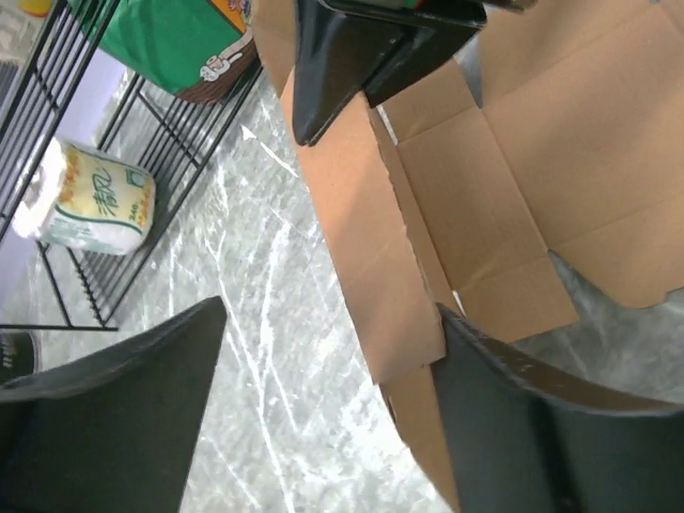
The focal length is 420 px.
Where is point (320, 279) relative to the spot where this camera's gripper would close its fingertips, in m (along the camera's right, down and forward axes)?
(-0.010, -0.002, 0.175)

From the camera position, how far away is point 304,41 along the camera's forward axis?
6.03 inches

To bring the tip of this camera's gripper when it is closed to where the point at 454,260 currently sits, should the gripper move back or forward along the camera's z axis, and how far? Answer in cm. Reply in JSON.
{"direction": "forward", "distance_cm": 11.2}

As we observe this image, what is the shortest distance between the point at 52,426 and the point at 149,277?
1.391ft

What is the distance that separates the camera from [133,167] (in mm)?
429

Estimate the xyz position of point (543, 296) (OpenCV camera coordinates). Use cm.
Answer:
(11.4, 2.1, 23.3)

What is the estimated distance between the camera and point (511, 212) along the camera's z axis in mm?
254

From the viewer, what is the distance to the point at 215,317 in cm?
13.9

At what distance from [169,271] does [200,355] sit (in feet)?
1.108

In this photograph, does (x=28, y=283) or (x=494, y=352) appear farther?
(x=28, y=283)

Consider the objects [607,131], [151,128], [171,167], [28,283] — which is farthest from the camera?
[28,283]

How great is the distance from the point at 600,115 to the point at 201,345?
246 millimetres

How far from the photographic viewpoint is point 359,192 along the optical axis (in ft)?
0.513

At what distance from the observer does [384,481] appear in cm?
27.1

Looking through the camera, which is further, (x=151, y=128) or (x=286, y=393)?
(x=151, y=128)

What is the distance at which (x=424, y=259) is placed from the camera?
14.9 cm

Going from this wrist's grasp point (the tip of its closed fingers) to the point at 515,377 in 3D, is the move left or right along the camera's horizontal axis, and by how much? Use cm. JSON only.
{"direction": "right", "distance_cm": 3.9}

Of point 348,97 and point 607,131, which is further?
point 607,131

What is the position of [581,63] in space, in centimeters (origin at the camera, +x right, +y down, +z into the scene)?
(14.1, -11.4, 24.2)

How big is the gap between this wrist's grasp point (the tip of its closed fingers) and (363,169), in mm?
53

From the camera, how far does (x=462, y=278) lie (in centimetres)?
25.7

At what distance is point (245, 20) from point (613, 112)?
29.5 centimetres

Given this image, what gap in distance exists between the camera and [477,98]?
0.275m

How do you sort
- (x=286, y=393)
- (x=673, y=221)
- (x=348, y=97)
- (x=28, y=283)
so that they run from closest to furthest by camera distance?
1. (x=348, y=97)
2. (x=673, y=221)
3. (x=286, y=393)
4. (x=28, y=283)

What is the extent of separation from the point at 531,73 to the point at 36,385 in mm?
284

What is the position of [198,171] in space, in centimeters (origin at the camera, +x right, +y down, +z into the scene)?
(-14.0, -8.6, 41.0)

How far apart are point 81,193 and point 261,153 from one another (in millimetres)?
166
